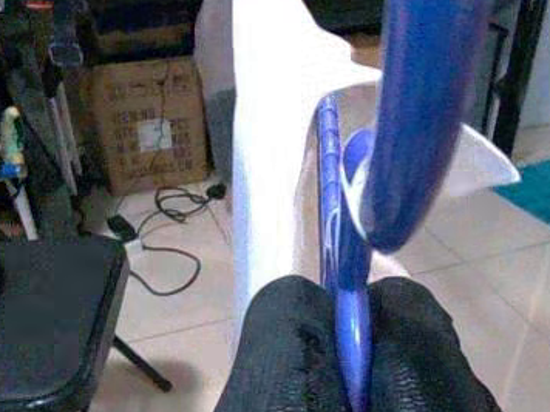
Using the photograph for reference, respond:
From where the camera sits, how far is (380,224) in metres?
0.060

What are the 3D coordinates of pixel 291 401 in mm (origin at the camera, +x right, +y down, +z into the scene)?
(2, 20, 61)

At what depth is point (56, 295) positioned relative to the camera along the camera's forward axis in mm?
890

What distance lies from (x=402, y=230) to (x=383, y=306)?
2.1 centimetres

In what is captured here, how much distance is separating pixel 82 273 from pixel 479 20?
3.063ft

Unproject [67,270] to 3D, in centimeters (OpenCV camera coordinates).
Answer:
(-30.9, 9.9, 93.5)

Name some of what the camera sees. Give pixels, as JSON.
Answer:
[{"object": "hanger", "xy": [424, 71]}]

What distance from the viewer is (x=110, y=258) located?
0.955 metres

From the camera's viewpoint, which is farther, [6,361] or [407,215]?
[6,361]

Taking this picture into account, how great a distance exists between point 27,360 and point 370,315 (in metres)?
0.802

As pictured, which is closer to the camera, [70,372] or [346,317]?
[346,317]

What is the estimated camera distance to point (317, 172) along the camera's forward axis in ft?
0.388

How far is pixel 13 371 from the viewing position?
2.530 feet

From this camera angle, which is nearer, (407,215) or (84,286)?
(407,215)

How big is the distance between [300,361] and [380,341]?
0.038 feet

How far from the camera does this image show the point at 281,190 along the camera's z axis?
122 mm

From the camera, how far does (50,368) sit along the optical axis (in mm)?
774

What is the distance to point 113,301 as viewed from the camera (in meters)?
0.895
